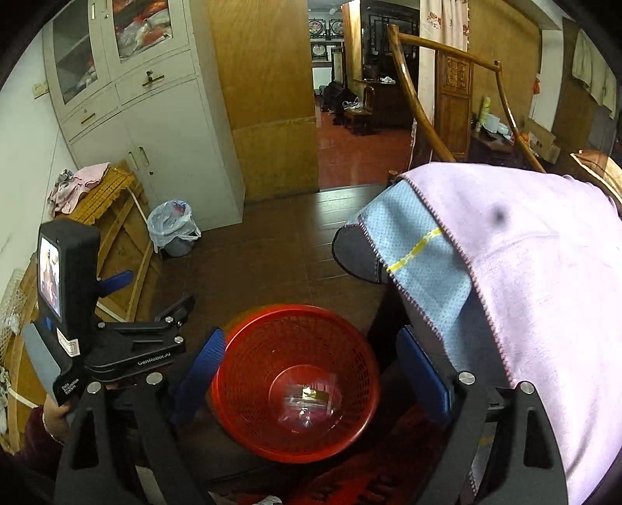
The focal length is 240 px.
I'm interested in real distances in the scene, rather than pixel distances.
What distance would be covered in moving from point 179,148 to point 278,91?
66.9 cm

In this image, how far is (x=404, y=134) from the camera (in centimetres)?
251.1

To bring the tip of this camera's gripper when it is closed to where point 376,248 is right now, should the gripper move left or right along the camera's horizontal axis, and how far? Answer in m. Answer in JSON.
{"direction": "right", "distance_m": 0.041}

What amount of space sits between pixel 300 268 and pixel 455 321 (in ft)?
3.35

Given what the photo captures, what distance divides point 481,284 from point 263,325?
27.1 cm

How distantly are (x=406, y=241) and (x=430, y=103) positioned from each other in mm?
1557

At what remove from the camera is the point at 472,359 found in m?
0.10

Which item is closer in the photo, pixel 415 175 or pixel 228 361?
pixel 415 175

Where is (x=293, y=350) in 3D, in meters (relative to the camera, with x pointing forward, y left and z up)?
(0.374, 0.029, -0.138)

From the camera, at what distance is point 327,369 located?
390 mm

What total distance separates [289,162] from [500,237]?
1.54 metres

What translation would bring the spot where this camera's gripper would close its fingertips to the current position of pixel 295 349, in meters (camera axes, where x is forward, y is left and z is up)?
(0.243, 0.026, -0.099)

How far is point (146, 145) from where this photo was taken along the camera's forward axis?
83.3 centimetres

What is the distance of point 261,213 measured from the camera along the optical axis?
142.4 cm

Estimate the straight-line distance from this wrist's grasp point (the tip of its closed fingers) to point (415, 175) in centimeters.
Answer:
13.7

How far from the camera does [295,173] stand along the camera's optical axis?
60.97 inches

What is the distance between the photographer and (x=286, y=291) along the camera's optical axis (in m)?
1.03

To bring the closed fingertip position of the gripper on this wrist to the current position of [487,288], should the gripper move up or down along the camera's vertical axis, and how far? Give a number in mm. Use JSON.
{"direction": "up", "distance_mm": 24}

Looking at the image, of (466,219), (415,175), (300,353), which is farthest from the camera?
(300,353)

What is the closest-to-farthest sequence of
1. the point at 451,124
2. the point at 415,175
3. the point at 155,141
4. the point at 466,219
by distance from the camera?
the point at 466,219 < the point at 415,175 < the point at 451,124 < the point at 155,141

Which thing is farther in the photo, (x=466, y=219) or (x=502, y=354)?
(x=466, y=219)

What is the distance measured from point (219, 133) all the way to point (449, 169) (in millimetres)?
1151

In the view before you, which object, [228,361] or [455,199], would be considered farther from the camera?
[228,361]

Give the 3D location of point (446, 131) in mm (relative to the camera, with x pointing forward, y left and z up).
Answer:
(686, -508, 502)

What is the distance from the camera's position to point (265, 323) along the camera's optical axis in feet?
1.03

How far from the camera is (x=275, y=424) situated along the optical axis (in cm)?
33.8

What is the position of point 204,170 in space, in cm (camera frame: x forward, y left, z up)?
(105.5, 53.7, 47.9)
